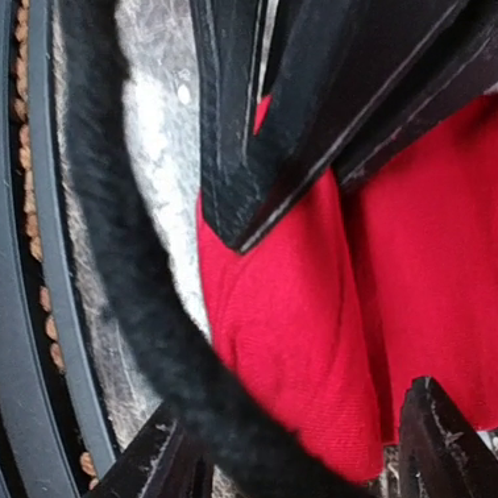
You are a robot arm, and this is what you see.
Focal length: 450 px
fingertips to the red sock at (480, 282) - 5.1 centimeters
